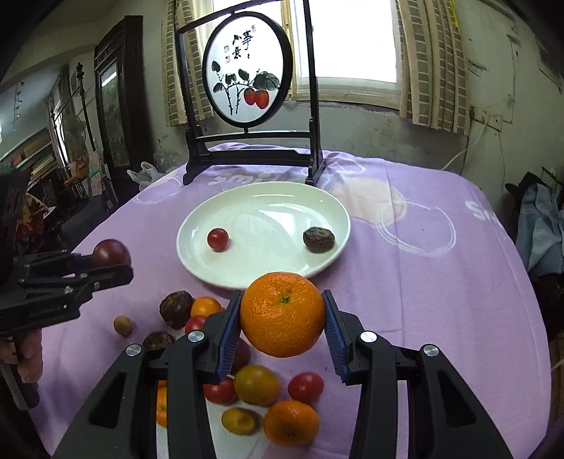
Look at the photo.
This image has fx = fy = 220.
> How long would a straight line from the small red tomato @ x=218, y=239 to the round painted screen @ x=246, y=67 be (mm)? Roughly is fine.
380 mm
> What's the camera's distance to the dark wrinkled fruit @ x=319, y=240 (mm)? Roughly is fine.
275 mm
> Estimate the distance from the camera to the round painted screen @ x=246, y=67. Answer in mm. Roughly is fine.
357 mm
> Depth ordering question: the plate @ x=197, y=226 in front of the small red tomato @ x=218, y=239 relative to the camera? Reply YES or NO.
NO
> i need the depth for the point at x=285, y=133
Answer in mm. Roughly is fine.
444 mm
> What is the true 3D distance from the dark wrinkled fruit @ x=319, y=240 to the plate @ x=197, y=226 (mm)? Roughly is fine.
202 mm
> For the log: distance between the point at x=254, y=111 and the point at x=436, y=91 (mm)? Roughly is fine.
706 mm
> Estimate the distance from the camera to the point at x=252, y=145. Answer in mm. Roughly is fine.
631 mm
